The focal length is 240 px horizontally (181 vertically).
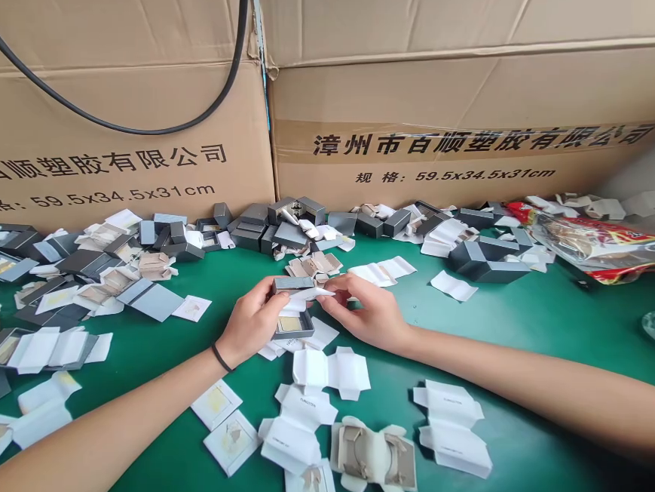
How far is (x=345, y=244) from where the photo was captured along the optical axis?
0.41 meters

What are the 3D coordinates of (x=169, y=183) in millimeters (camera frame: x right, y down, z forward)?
(-248, -131, 336)

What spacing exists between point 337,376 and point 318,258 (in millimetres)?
202

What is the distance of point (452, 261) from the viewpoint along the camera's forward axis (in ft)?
1.44

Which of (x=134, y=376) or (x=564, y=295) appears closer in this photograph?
(x=134, y=376)

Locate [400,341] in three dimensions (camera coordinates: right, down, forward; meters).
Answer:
(0.073, 0.131, 0.276)

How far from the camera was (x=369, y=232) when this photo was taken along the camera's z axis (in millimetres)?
465

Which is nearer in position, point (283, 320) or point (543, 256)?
point (283, 320)

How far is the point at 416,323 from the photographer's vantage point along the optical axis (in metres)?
0.35

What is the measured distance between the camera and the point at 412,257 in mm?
449

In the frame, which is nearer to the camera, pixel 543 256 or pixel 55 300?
pixel 55 300

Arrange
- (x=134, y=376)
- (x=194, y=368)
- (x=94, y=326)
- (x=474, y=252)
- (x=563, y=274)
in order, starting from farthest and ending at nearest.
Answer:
(x=563, y=274)
(x=474, y=252)
(x=94, y=326)
(x=134, y=376)
(x=194, y=368)

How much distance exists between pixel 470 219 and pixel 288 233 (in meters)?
0.34

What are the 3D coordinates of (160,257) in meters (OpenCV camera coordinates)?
(-0.250, 0.023, 0.323)

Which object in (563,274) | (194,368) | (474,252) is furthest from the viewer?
(563,274)

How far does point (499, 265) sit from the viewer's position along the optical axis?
0.38 meters

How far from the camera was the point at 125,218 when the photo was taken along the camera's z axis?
33.9 centimetres

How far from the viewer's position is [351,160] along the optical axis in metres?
0.38

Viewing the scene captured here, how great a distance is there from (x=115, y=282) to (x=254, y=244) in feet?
0.71

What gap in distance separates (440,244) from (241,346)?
372 millimetres

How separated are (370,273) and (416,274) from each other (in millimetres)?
72

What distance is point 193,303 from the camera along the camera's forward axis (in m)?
0.32

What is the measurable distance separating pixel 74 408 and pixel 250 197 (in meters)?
0.41
